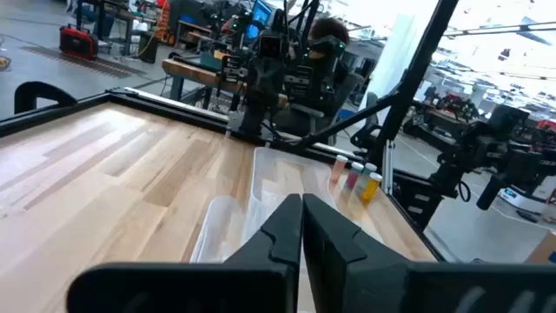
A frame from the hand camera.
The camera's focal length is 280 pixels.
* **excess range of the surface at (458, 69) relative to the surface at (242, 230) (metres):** 3.9
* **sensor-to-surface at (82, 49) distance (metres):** 4.4
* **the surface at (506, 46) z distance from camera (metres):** 4.0
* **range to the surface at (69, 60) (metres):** 4.1
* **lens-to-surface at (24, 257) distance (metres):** 0.3
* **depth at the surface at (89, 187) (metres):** 0.4
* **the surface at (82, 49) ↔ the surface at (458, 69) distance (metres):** 5.9
